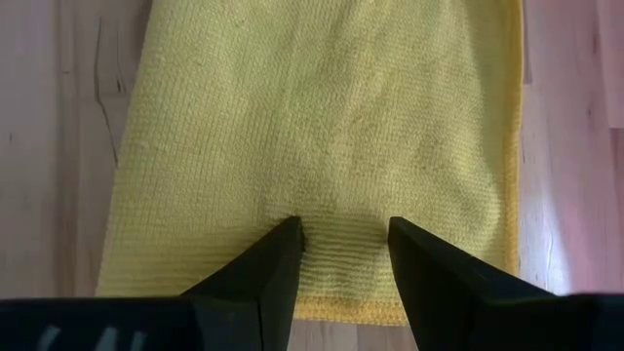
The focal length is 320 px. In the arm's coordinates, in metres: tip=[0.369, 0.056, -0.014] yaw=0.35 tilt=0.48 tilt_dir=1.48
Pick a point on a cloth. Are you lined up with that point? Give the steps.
Cloth: pixel (326, 108)
Where the gripper would land: (345, 230)
Gap right in the image ≈ -0.008 m
Gap up in the image ≈ 0.042 m
Image right, in the arm's axes = (cos(yaw), sin(yaw)) = (cos(0.35), sin(0.35)) = (0.939, 0.343)
Image up, in the arm's axes = (-sin(yaw), cos(yaw)) = (-0.343, 0.939)
Move = gap right × image right + gap up × image up = -0.008 × (0.939, 0.343) + 0.042 × (-0.343, 0.939) = (-0.022, 0.037) m
New position = tip + move = (0.369, 0.056) + (-0.022, 0.037) = (0.347, 0.093) m
Distance to move = √((-0.022)² + 0.037²) = 0.043 m
Lined up (within 0.02 m)? 0.043 ≥ 0.02, so no
